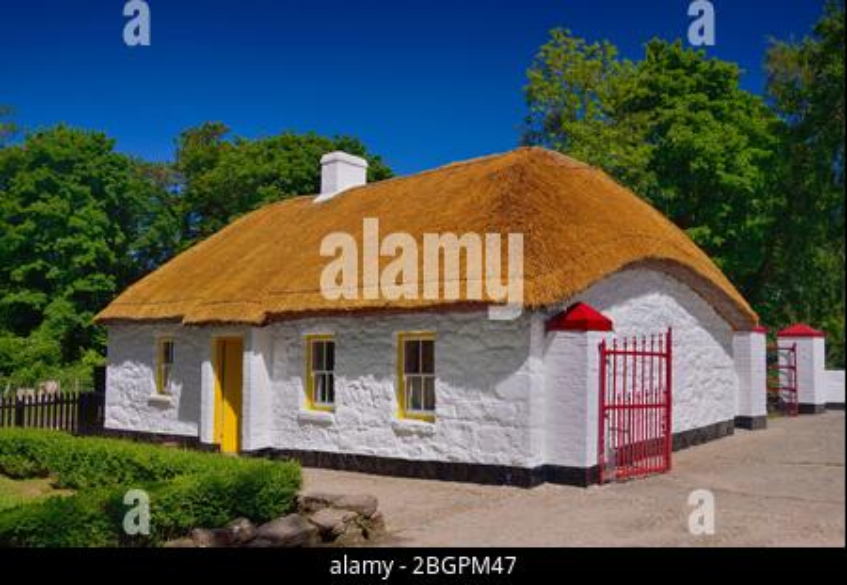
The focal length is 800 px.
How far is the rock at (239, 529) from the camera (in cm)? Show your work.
Edges: (223, 531), (255, 531)
True size: about 33.7 cm
Size in the image = 255 - 223 = 32 px
Distance = focal length * true size / size in the image = 800 * 33.7 / 32 = 842.5 cm
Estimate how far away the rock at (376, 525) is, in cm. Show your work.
Edges: (375, 512), (375, 540)
True size: about 31.0 cm
Size in the image = 540 - 512 = 28 px
Distance = focal length * true size / size in the image = 800 * 31.0 / 28 = 885.7 cm
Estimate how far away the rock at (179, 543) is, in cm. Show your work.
Edges: (162, 546), (197, 544)
True size: about 36.9 cm
Size in the image = sqrt((197 - 162)^2 + (546 - 544)^2) = 35 px
Distance = focal length * true size / size in the image = 800 * 36.9 / 35 = 843.4 cm
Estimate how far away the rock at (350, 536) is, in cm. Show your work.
Edges: (334, 540), (367, 540)
True size: about 35.2 cm
Size in the image = 367 - 334 = 33 px
Distance = focal length * true size / size in the image = 800 * 35.2 / 33 = 853.3 cm
